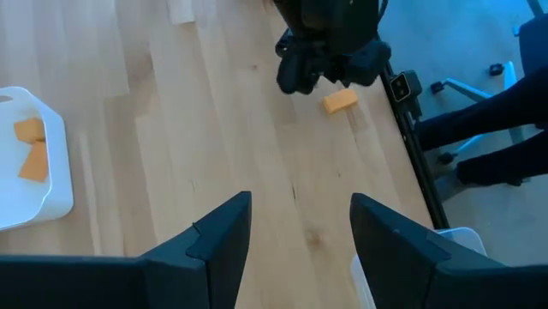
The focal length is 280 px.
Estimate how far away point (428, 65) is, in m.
1.445
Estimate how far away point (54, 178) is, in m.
0.409
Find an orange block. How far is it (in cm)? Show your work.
Position in the image: (29, 128)
Edge pixels: (27, 120), (32, 141)
Size in the image = √((32 − 27)² + (141 − 120)²) = 22 px
Real size ≈ 3.5 cm
Distance from the camera = focal length × real size / size in the image = 280 × 3.5 / 22 = 44.5 cm
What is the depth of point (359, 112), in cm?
53.7
